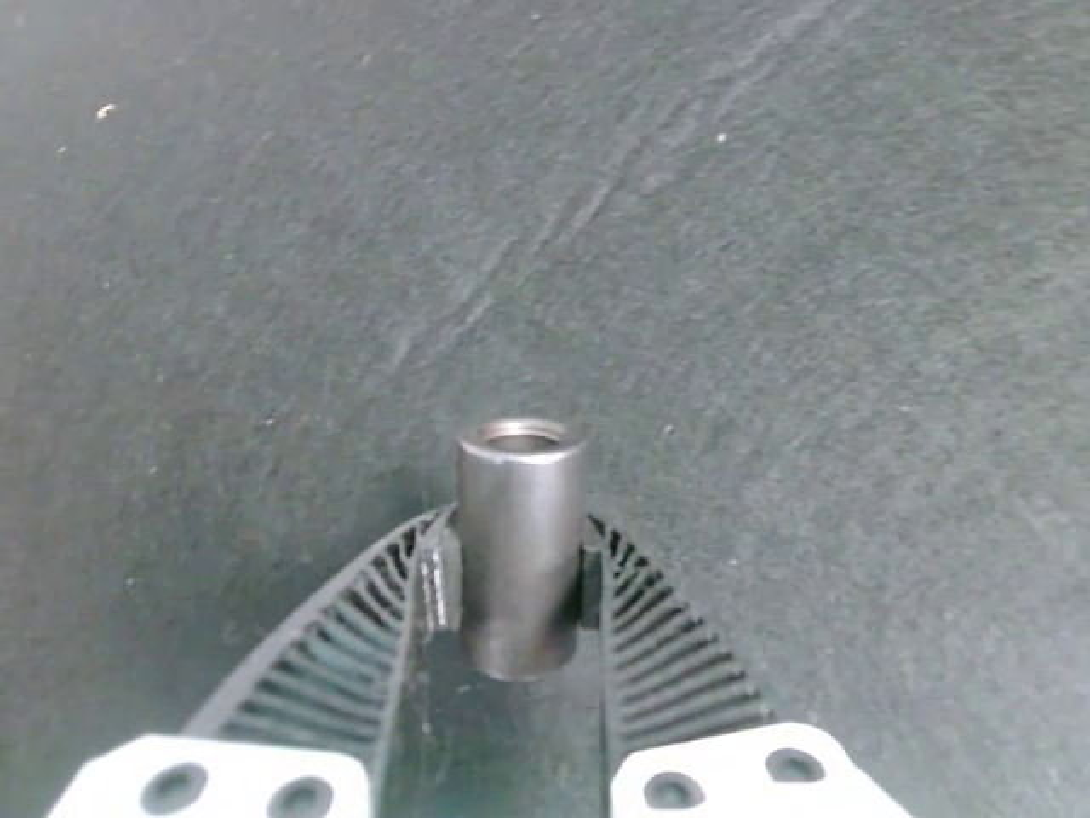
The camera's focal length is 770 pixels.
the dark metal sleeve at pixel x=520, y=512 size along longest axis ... 4.2cm
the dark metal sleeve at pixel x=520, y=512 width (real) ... 1.8cm
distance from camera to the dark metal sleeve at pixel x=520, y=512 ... 11.6cm
